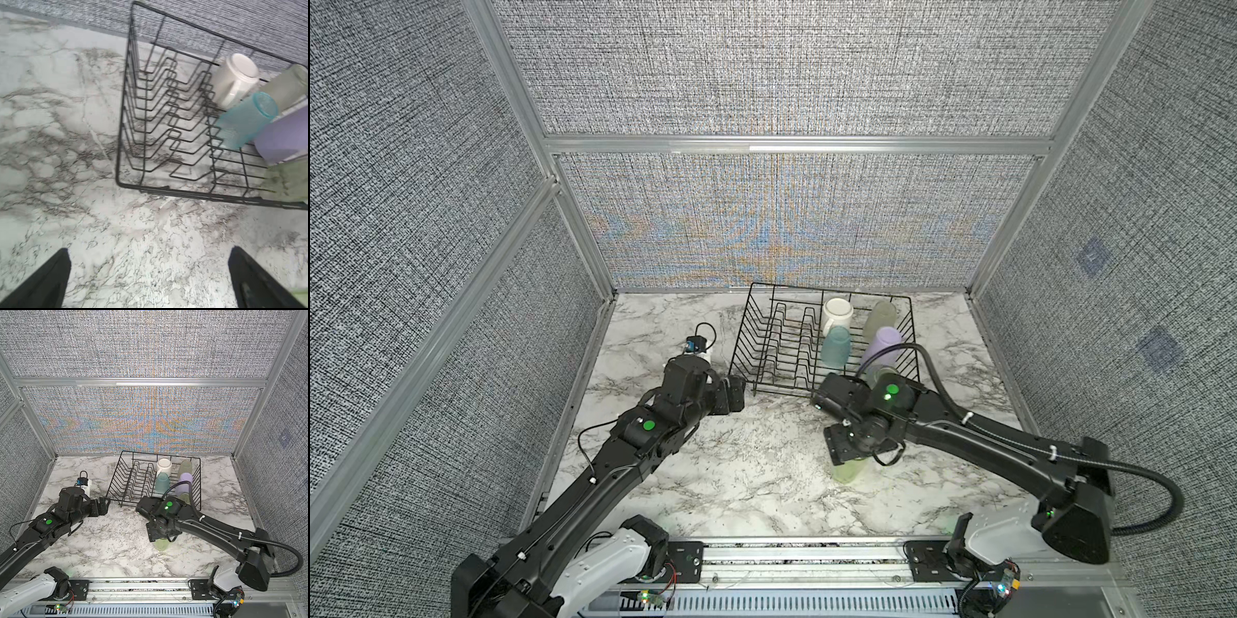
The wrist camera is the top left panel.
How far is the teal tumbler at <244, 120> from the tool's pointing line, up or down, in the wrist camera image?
up 0.2 centimeters
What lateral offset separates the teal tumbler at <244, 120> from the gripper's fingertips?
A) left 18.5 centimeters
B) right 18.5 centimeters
B
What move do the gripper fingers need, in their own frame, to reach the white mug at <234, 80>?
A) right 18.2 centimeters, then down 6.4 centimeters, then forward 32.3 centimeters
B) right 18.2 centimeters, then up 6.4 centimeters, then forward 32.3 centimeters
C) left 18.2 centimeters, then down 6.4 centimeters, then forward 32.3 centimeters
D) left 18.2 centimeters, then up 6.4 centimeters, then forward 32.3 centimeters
B
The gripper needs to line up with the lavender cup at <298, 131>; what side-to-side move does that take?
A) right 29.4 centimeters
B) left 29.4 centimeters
A
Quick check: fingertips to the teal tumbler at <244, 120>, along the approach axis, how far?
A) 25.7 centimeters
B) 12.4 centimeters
A
